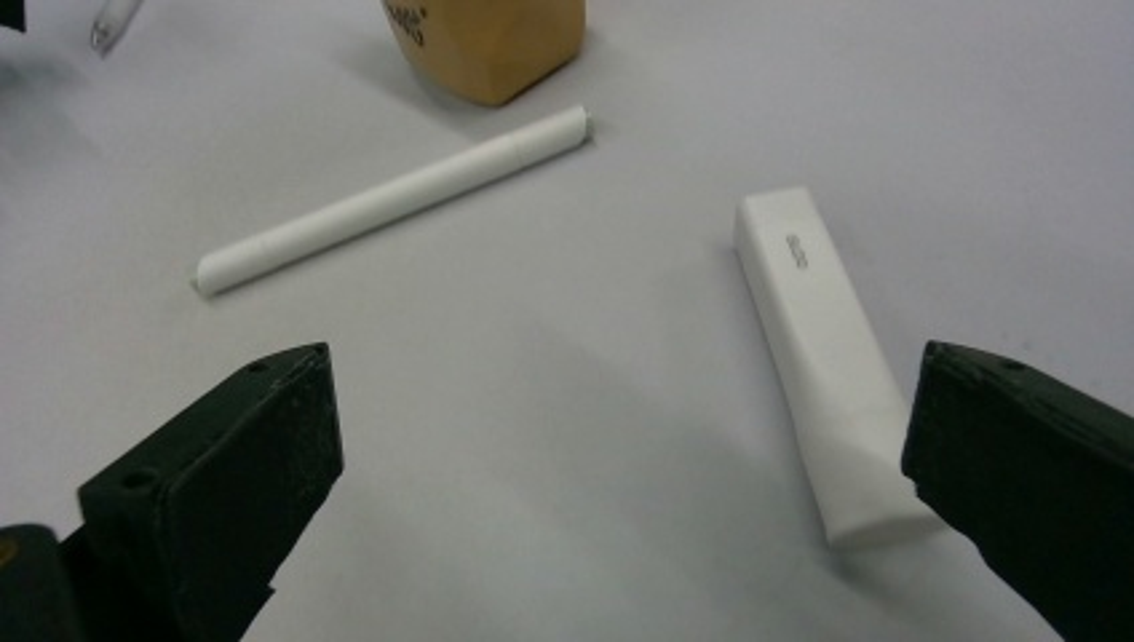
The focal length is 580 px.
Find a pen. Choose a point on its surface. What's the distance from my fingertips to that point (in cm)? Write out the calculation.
Where the fingertips would meet: pixel (611, 365), depth ≈ 11.2 cm
Pen: pixel (389, 201), depth ≈ 19.9 cm
Forward = object depth - fingertip depth = 19.9 - 11.2 = 8.7 cm
Right of the fingertips ≈ -6.9 cm
Down from the fingertips ≈ -5.0 cm
Distance = √(forward² + right² + down²) = √(8.7² + (-6.9)² + (-5.0)²) = 12.2 cm
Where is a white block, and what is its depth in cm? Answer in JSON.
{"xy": [827, 349], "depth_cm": 12.9}
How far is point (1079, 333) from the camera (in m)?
0.143
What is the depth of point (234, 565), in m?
0.065
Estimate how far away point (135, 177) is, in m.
0.243
